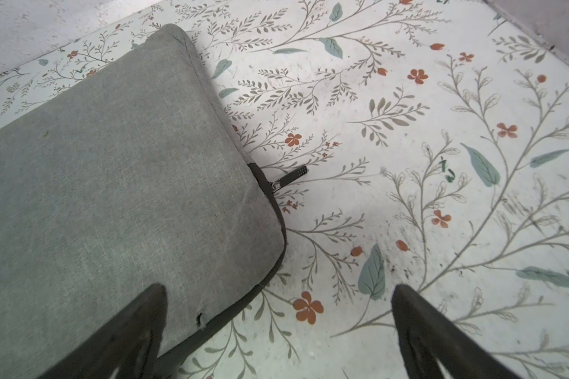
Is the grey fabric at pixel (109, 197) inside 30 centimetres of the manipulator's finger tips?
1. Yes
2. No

1

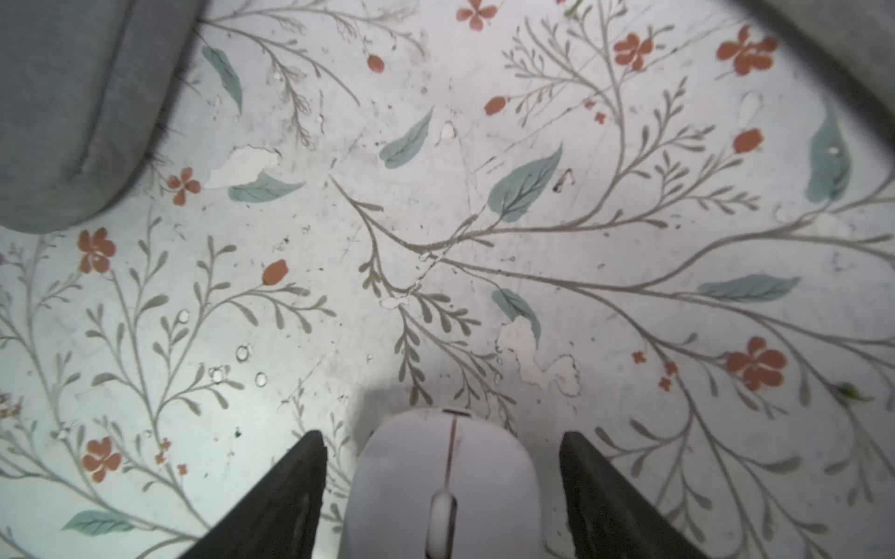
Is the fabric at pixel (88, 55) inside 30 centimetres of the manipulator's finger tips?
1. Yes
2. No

1

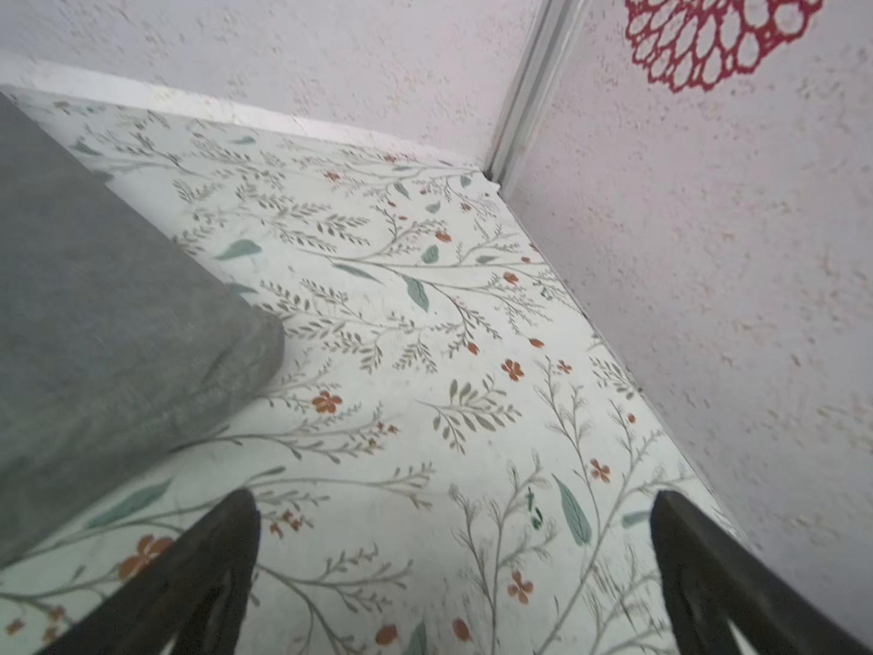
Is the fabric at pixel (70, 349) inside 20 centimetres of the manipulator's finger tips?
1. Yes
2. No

1

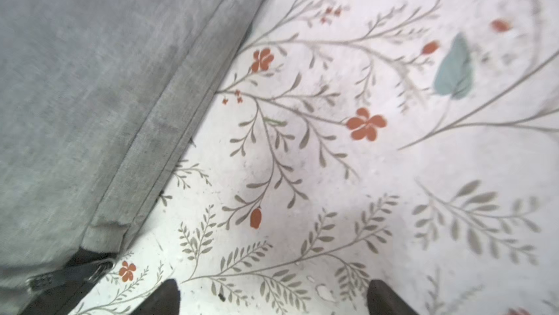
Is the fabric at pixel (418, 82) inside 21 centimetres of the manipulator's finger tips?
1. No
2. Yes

2

